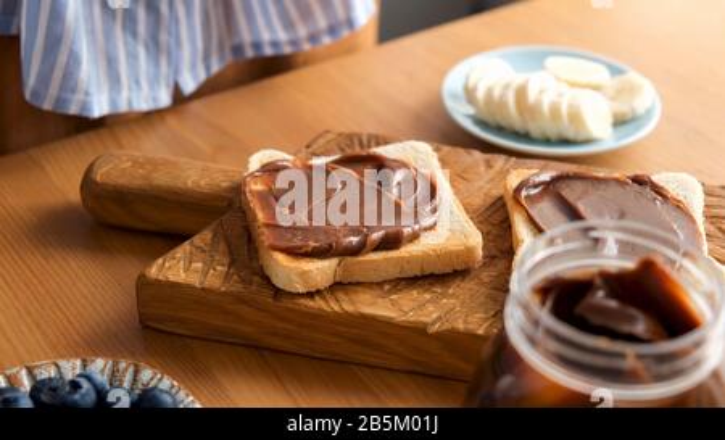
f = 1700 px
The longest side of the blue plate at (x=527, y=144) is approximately 12.4 centimeters.
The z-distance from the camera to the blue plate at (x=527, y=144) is 96.0 centimeters.
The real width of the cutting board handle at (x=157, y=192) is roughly 3.8 centimeters.
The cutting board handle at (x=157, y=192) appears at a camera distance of 87.4 centimeters.
